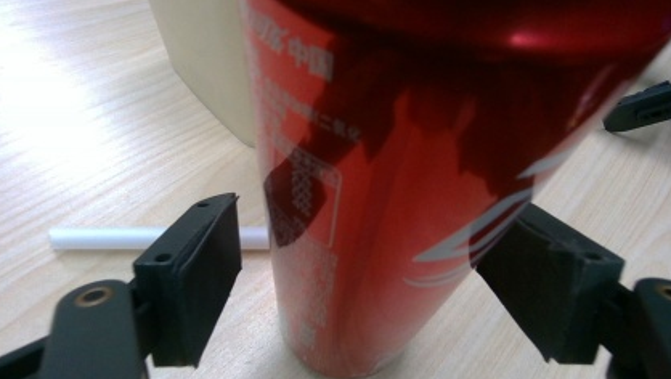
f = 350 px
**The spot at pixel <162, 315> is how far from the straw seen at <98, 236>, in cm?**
~12.4 cm

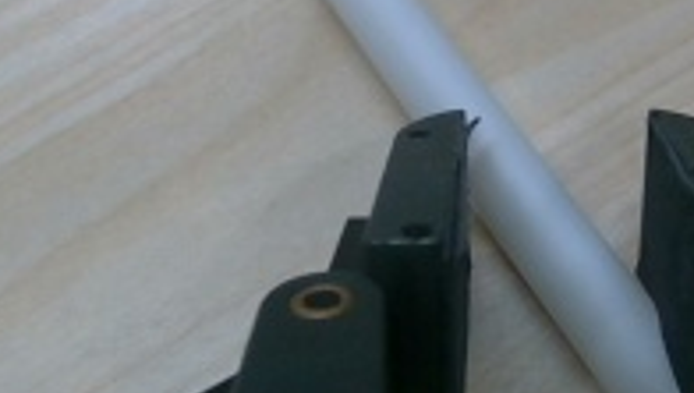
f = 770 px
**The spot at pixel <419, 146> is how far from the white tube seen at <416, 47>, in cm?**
~3.5 cm

